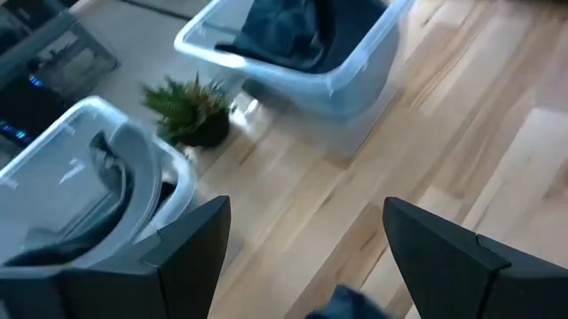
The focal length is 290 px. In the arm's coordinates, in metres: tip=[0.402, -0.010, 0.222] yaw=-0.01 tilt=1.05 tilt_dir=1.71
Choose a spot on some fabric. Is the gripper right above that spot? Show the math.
Fabric: at (350, 306)
Where the gripper would land: (349, 308)
Offset right in the image ≈ 0.000 m
Offset up in the image ≈ 0.003 m
Image right, in the arm's axes = (cos(yaw), sin(yaw)) = (cos(-0.01), sin(-0.01)) = (1.000, -0.010)
Image up, in the arm's axes = (-sin(yaw), cos(yaw)) = (0.010, 1.000)
Move = offset right × image right + offset up × image up = 0.000 × (1.000, -0.010) + 0.003 × (0.010, 1.000) = (0.000, 0.003) m
Goal = tip + move = (0.402, -0.010) + (0.000, 0.003) = (0.402, -0.007) m
Length of the move = √(0.000² + 0.003²) = 0.003 m
Lined up (within 0.02 m)? 0.003 < 0.02, so yes
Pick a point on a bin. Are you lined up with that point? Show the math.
Bin: at (113, 242)
Where the gripper would land: (349, 308)
Offset right in the image ≈ -0.168 m
Offset up in the image ≈ 0.035 m
Image right, in the arm's axes = (cos(yaw), sin(yaw)) = (cos(-0.01), sin(-0.01)) = (1.000, -0.010)
Image up, in the arm's axes = (-sin(yaw), cos(yaw)) = (0.010, 1.000)
Move = offset right × image right + offset up × image up = -0.168 × (1.000, -0.010) + 0.035 × (0.010, 1.000) = (-0.168, 0.037) m
Goal = tip + move = (0.402, -0.010) + (-0.168, 0.037) = (0.234, 0.027) m
Length of the move = √((-0.168)² + 0.037²) = 0.172 m
Lined up (within 0.02 m)? 0.172 ≥ 0.02, so no
